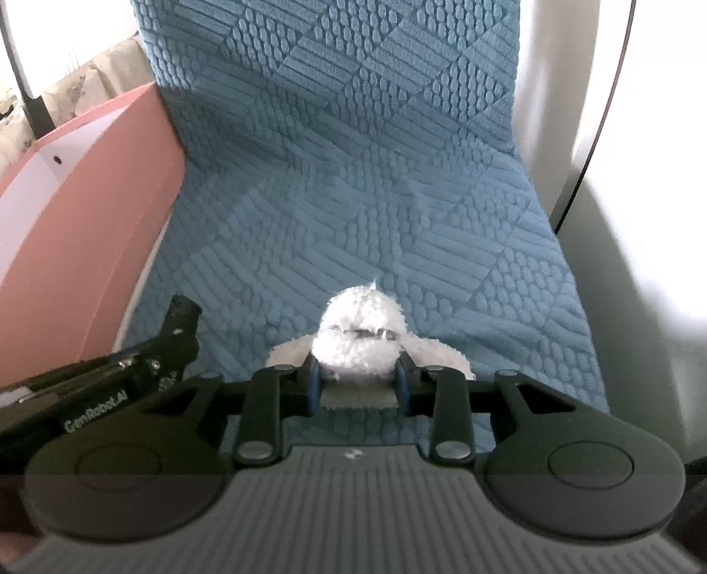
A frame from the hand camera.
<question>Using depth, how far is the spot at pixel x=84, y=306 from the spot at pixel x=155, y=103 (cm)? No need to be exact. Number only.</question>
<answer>21</answer>
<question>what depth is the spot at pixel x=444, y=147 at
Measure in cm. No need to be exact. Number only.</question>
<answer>30</answer>
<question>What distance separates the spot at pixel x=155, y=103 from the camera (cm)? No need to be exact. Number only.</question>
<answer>26</answer>
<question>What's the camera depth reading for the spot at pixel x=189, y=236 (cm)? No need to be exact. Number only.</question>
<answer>28</answer>
